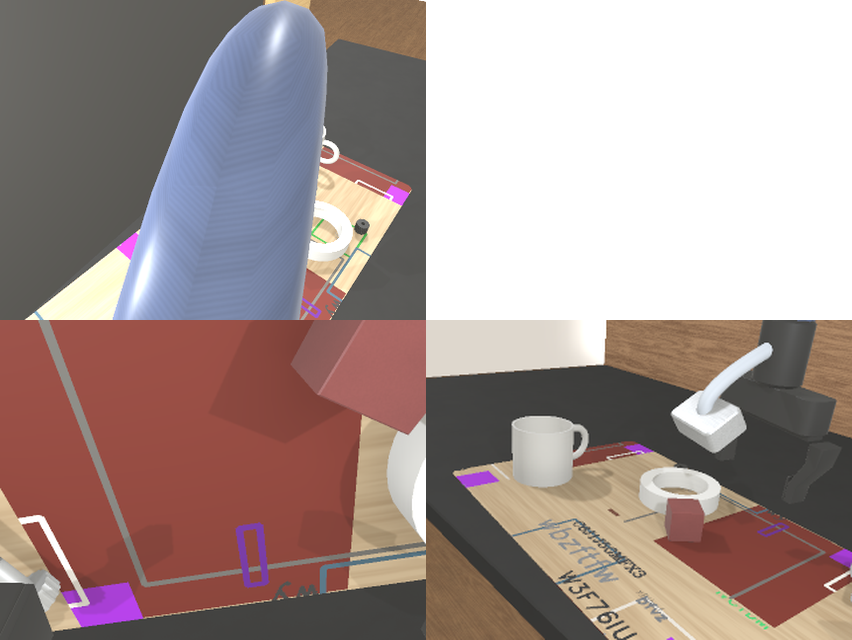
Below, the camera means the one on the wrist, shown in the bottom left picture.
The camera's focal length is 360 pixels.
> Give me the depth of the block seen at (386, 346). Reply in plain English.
11.2 cm or so.
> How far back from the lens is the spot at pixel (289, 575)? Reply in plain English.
About 21.6 cm from the camera.
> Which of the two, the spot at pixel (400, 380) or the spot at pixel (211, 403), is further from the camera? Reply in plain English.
The spot at pixel (211, 403) lies farther out.
